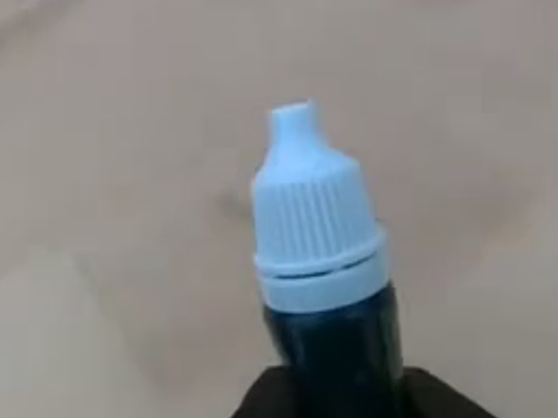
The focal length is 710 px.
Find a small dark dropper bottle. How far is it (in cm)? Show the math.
Position in the image: (319, 231)
Edges: (265, 295), (390, 275)
Apparent span = √((390 − 265)² + (295 − 275)²) = 127 px
Real span ≈ 1.8 cm
Depth = focal length × real span / apparent span = 710 × 1.8 / 127 = 10.1 cm
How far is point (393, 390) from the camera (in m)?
0.096
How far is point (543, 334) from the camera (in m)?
0.151
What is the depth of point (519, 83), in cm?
14.6
